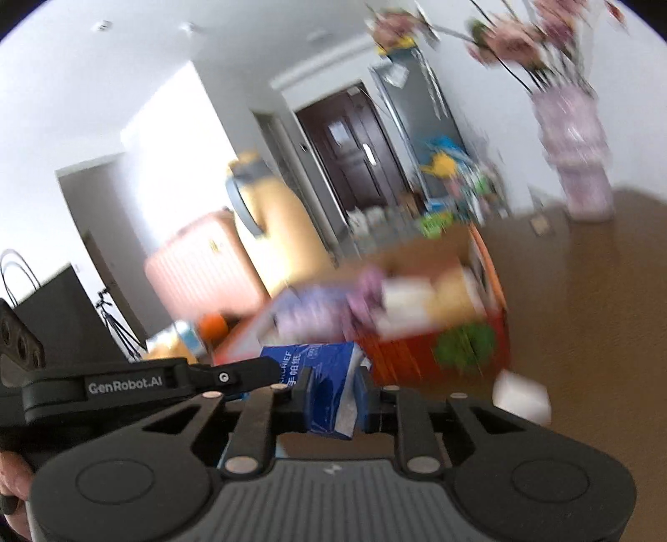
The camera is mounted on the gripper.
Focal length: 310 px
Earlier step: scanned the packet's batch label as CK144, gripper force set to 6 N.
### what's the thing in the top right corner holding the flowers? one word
Vase

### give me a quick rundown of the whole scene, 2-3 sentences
A black gripper is holding a blue and white packet above a brown tabletop indoors. Behind it on the table are an open red box of assorted items, a large yellow bottle, a pink case and some flowers. The background shows white walls, a dark brown door and a camera tripod off to the left.

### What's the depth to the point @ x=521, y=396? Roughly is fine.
19 cm.

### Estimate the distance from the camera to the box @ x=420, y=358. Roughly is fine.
26 cm.

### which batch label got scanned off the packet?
Batch label CK144

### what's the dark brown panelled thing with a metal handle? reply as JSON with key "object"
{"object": "door"}

